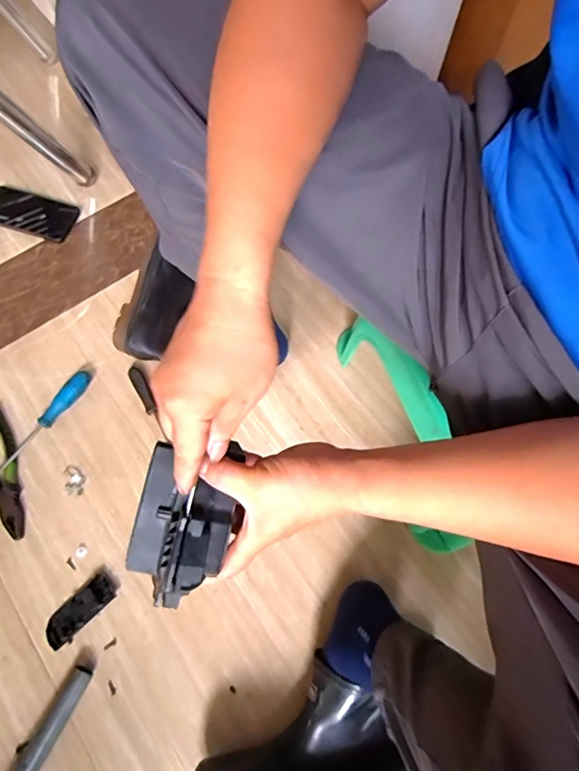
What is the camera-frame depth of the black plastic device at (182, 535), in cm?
35.4
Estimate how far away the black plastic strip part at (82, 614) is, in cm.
61.1
